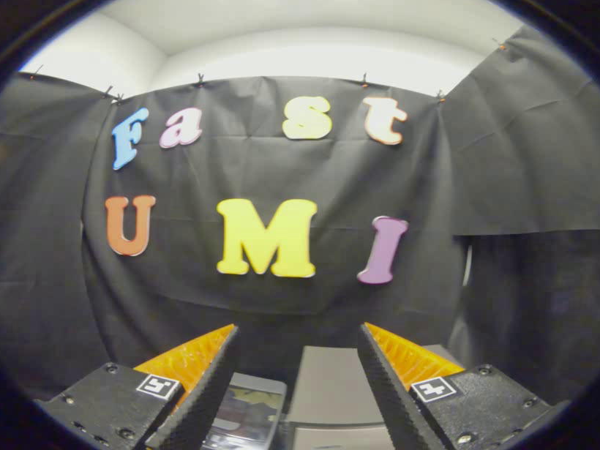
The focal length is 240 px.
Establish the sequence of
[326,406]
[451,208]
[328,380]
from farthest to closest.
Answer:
[451,208]
[328,380]
[326,406]

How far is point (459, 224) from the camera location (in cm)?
74.9

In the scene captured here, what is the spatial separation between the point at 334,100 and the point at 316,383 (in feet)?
3.549

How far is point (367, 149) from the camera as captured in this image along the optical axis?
83.2 centimetres

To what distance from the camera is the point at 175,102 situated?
847 millimetres

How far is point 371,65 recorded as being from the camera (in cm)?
84.3

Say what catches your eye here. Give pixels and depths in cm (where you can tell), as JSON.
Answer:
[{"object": "washing machine", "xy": [336, 424]}, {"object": "clear window-like lid", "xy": [248, 416]}, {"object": "black cloth wall", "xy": [270, 175], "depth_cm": 83.9}]

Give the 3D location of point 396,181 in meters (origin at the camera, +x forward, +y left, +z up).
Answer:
(0.833, -0.368, 0.193)

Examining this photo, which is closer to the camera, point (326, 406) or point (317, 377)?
point (326, 406)

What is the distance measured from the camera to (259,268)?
830 mm

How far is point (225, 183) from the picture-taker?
2.761ft

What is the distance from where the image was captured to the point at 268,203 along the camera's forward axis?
837 mm

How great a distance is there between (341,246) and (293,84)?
812mm

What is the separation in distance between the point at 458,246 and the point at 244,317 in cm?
90.1

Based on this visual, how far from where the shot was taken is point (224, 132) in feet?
2.766

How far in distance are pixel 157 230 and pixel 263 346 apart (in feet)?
2.285

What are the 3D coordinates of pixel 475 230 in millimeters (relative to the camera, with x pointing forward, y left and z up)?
(649, -605, -11)
